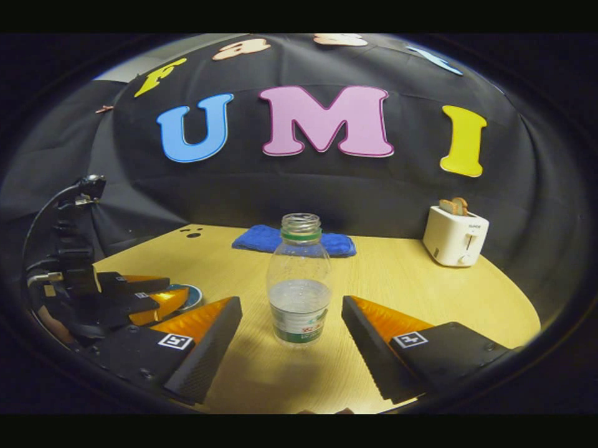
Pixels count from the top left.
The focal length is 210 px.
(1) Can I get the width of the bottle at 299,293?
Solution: Close to 6 cm.
